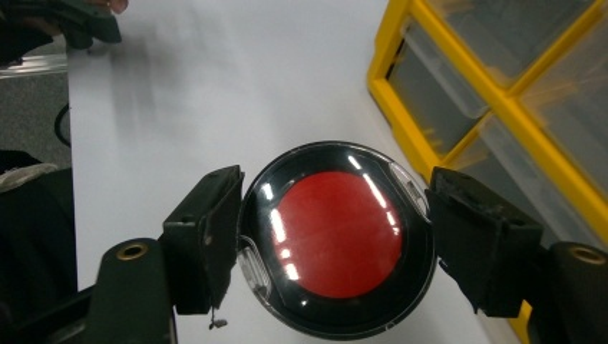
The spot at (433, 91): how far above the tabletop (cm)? about 6.7 cm
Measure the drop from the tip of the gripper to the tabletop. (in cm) about 16.6 cm
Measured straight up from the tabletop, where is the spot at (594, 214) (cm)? about 11.6 cm
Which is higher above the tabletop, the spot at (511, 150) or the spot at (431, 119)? the spot at (511, 150)
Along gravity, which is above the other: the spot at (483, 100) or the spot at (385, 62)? the spot at (483, 100)
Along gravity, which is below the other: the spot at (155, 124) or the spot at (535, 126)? the spot at (155, 124)
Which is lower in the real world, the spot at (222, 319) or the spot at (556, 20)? the spot at (222, 319)
